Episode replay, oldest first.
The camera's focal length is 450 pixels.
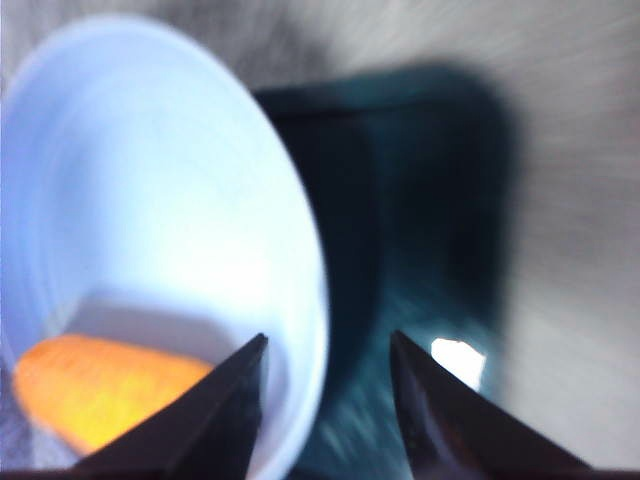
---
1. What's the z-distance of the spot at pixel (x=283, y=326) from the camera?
Around 7.1 inches
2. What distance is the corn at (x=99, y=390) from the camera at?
Around 7.1 inches
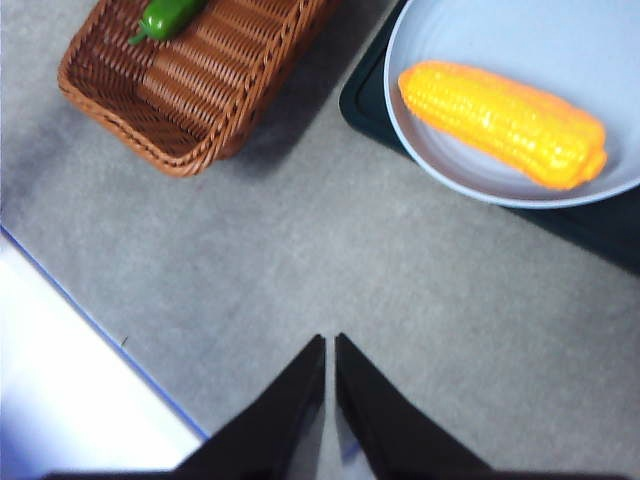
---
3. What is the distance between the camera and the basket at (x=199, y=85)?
Around 15.5 inches
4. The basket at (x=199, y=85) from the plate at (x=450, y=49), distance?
Around 8.3 inches
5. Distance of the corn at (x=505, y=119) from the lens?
Around 10.4 inches
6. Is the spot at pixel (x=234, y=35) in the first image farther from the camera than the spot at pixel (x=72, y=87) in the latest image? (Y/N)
N
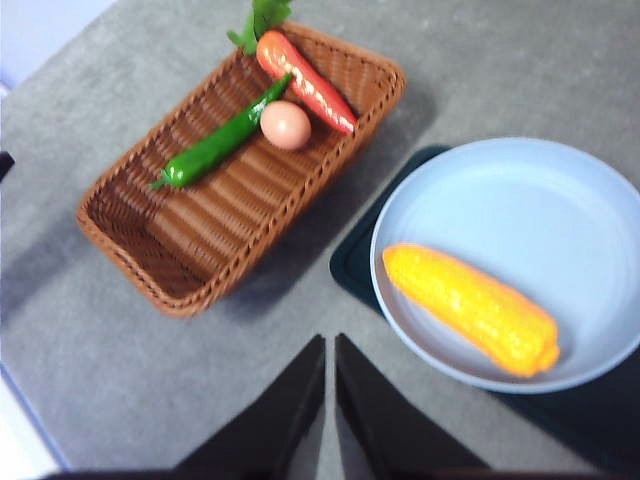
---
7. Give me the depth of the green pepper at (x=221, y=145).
Around 17.7 inches
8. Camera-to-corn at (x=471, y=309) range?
Around 11.8 inches
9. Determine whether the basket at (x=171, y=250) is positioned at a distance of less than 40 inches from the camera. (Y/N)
Y
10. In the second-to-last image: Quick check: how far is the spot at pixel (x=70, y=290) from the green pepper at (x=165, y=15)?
Around 10.0 inches
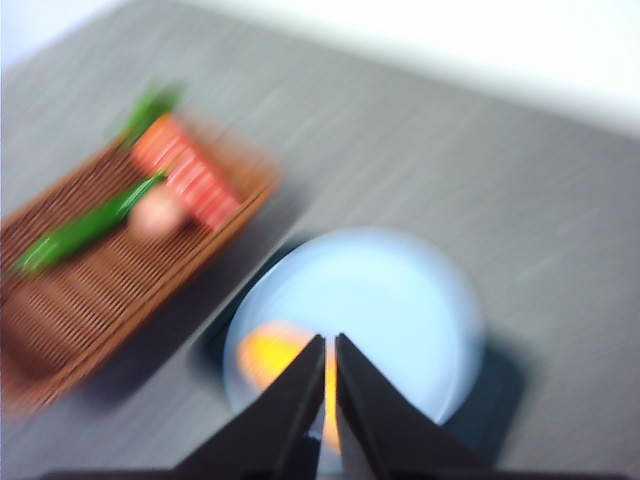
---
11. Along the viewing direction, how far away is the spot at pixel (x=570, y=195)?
Around 19.9 inches
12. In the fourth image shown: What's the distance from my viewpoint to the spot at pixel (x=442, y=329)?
Around 16.0 inches
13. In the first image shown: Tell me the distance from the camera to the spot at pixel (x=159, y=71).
Around 7.3 inches
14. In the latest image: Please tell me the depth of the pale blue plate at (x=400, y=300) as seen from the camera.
Around 16.9 inches
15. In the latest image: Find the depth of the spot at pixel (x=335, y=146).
Around 23.0 inches
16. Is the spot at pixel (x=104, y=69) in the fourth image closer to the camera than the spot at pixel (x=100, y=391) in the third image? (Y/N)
N
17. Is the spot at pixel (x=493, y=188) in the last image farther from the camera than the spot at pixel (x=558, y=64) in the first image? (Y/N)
Y
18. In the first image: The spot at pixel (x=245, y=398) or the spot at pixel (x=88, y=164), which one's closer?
The spot at pixel (x=245, y=398)
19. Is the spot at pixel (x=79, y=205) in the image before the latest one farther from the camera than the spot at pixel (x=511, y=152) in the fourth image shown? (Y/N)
N
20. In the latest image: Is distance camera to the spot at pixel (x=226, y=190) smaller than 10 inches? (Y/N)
N
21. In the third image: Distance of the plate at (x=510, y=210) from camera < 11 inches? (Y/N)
N
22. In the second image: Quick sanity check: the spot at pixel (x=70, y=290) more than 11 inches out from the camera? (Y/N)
Y
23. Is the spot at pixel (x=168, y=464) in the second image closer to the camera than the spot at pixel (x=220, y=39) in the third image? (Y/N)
Y
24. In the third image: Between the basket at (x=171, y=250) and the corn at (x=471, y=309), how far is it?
Around 11.1 inches
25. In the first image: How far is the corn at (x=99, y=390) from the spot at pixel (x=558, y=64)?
Around 7.8 inches
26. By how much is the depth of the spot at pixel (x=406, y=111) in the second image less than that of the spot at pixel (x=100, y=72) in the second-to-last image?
12.9 inches
